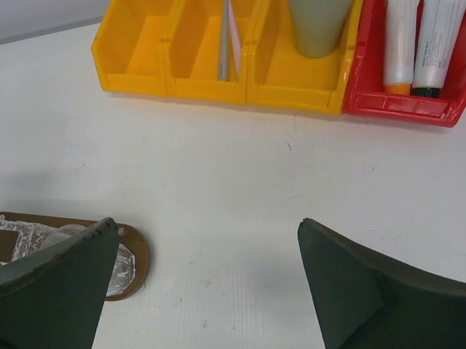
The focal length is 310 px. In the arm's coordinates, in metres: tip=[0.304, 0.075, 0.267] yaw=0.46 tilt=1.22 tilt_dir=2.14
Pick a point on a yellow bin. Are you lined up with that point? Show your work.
Yellow bin: pixel (285, 78)
Spot straight below the gripper: (266, 265)
Gap right in the image ~ 0.042 m
Gap up in the image ~ 0.257 m
Image right, in the arm's axes = (cos(yaw), sin(yaw)) = (cos(0.46), sin(0.46)) = (0.896, 0.444)
Image up, in the arm's axes = (-sin(yaw), cos(yaw)) = (-0.444, 0.896)
Move = gap right * image right + gap up * image up = 0.042 * (0.896, 0.444) + 0.257 * (-0.444, 0.896) = (-0.076, 0.249) m
New position = tip + move = (0.304, 0.075) + (-0.076, 0.249) = (0.228, 0.324) m
Length of the move = sqrt((-0.076)**2 + 0.249**2) = 0.260 m
Lined up (within 0.02 m)? 0.260 >= 0.02, so no
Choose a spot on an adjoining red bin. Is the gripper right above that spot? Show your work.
Adjoining red bin: pixel (367, 98)
Spot straight below the gripper: (266, 265)
Gap right in the image ~ 0.131 m
Gap up in the image ~ 0.183 m
Image right, in the arm's axes = (cos(yaw), sin(yaw)) = (cos(0.46), sin(0.46)) = (0.896, 0.444)
Image up, in the arm's axes = (-sin(yaw), cos(yaw)) = (-0.444, 0.896)
Move = gap right * image right + gap up * image up = 0.131 * (0.896, 0.444) + 0.183 * (-0.444, 0.896) = (0.036, 0.222) m
New position = tip + move = (0.304, 0.075) + (0.036, 0.222) = (0.340, 0.297) m
Length of the move = sqrt(0.036**2 + 0.222**2) = 0.225 m
Lined up (within 0.02 m)? 0.225 >= 0.02, so no
